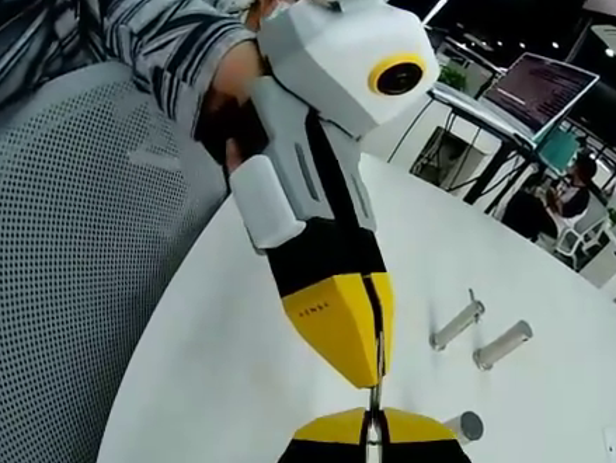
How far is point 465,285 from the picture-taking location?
32.5 cm

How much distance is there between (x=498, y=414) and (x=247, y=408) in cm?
22.6

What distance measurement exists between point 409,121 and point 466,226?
5.384 feet

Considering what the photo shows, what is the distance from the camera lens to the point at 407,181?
0.490 meters

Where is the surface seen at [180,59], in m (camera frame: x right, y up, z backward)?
(-0.075, 0.098, -0.136)

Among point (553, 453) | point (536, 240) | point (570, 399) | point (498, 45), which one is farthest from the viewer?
point (498, 45)

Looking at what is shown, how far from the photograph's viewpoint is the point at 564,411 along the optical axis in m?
0.207

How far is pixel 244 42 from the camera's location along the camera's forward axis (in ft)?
0.409

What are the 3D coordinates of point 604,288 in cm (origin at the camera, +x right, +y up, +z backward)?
(300.9, -44.4, -187.2)

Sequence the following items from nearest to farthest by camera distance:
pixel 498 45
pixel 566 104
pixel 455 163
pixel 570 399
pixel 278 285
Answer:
pixel 278 285 → pixel 570 399 → pixel 566 104 → pixel 455 163 → pixel 498 45

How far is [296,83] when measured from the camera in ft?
0.378

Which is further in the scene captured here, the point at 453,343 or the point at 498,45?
the point at 498,45

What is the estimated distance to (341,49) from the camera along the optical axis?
4.05 inches

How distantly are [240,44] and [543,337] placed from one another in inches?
18.31

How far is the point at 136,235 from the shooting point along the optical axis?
0.215 metres

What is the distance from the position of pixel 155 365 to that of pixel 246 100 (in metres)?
0.165

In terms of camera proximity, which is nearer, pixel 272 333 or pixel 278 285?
pixel 278 285

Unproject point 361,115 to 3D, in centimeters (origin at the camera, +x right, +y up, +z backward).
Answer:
(2.5, 6.0, -14.4)

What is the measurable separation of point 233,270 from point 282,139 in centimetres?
15.8

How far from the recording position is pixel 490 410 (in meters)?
0.197

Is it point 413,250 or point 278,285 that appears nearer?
point 278,285

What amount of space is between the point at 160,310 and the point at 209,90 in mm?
151

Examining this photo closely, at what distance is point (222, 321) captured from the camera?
0.204m
